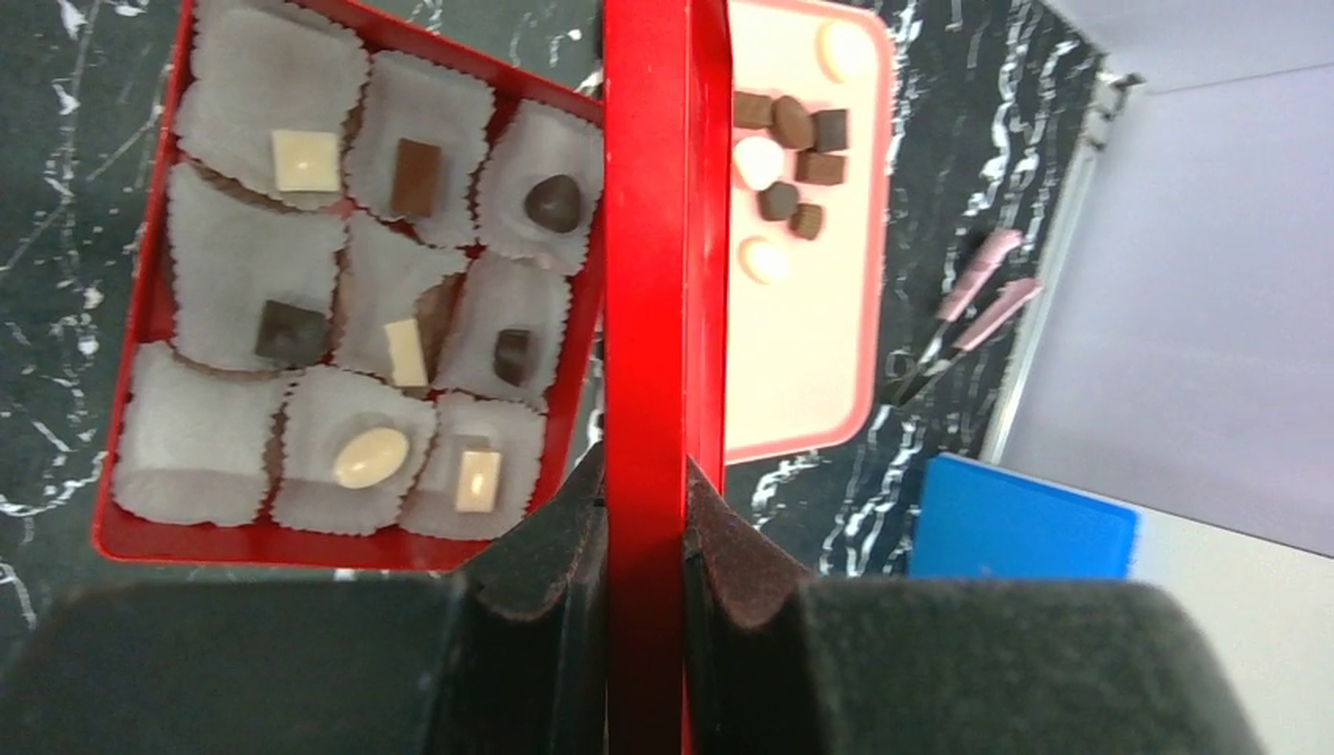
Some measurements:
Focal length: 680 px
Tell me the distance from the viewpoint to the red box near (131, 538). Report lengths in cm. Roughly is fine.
29 centimeters.

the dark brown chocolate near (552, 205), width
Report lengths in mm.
32 millimeters.

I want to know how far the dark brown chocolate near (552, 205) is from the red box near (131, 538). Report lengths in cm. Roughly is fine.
25 centimeters.

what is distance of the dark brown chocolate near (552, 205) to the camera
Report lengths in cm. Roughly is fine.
37 centimeters.

